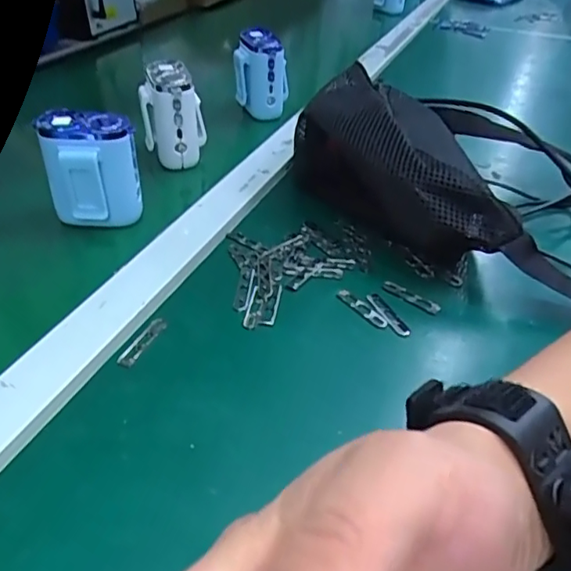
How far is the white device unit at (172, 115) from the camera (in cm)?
53.5
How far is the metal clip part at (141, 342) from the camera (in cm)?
34.9
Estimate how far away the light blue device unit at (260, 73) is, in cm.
63.7
